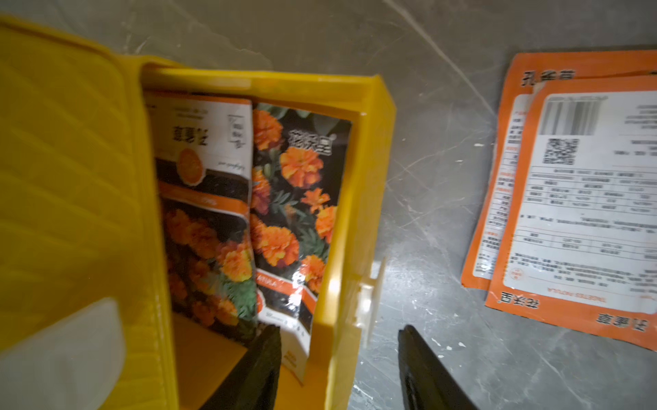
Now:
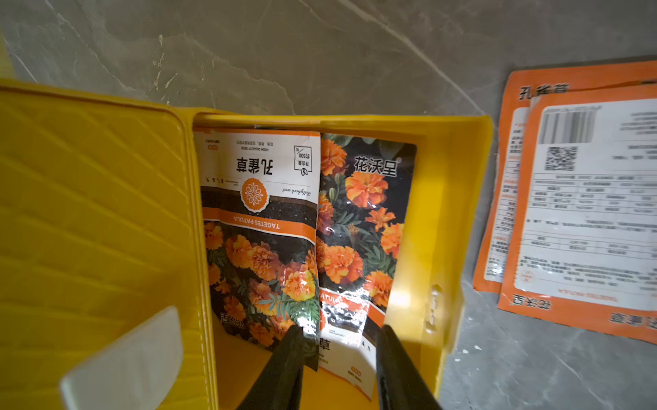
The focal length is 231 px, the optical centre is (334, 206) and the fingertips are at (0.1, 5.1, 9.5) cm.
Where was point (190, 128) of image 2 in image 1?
[136, 81]
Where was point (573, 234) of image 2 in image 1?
[567, 231]
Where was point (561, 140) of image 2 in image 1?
[562, 131]
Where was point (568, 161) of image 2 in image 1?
[568, 155]
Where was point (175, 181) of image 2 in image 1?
[116, 145]
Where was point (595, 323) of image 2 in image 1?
[582, 323]
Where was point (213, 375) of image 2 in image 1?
[171, 375]
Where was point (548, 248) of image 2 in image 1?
[540, 245]
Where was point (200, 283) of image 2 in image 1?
[153, 271]
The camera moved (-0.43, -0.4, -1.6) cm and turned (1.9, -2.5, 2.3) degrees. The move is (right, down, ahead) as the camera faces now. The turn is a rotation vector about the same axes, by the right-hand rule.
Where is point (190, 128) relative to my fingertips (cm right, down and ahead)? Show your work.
Match in image 1: (136, 81)
Lens distortion: small
Without the rotation = (136, 81) rotated by (-1.9, 2.5, -2.3) degrees = (151, 102)
Shift in x = 151 - 190 = -39 px
Pixels from centre = 151 - 334 = -183 px
Depth = (focal length * move right - pixels from centre * move ahead) / shift = (231 * (-0.43) - (-183) * (-1.6)) / (-39) = (-99.33 - 292.8) / (-39) = -392.13 / (-39) = 10.1 cm
Right of the camera ≈ -6.3 cm
Down from the camera ≈ -3.2 cm
Offset = (right, down, depth) - fingertips = (-6.3, -3.2, 10.1) - (0.1, 5.1, 9.5) = (-6.4, -8.3, 0.6) cm
Is that point where the fingertips would close? no
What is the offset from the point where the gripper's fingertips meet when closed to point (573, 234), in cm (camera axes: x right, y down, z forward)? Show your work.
Match in image 1: (567, 231)
Lens distortion: small
Without the rotation = (567, 231) rotated by (-1.9, 2.5, -2.3) degrees = (590, 230)
Shift in x = 590 - 573 = 17 px
Pixels from centre = 590 - 334 = 256 px
Depth = (focal length * move right - pixels from centre * move ahead) / shift = (231 * (-0.43) - 256 * (-1.6)) / 17 = (-99.33 - (-409.6)) / 17 = 310.27 / 17 = 18.3 cm
Right of the camera = (x - centre x) * depth / focal length = (573 - 334) * 18.3 / 231 = 18.9 cm
Down from the camera = (y - centre y) * depth / focal length = (234 - 206) * 18.3 / 231 = 2.2 cm
Offset = (right, down, depth) - fingertips = (18.9, 2.2, 18.3) - (0.1, 5.1, 9.5) = (18.8, -2.9, 8.8) cm
Is that point where the fingertips would close? no
